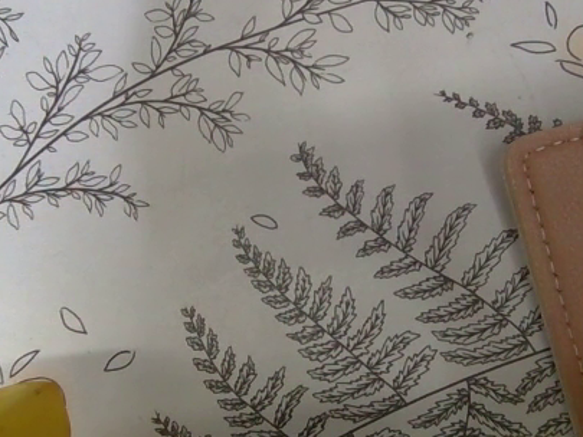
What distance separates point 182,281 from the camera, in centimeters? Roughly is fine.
11
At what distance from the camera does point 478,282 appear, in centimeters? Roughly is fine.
10
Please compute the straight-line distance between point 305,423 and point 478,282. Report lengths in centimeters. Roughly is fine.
4
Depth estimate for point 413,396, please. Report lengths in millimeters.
101
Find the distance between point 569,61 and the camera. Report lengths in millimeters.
98
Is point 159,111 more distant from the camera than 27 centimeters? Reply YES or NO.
NO
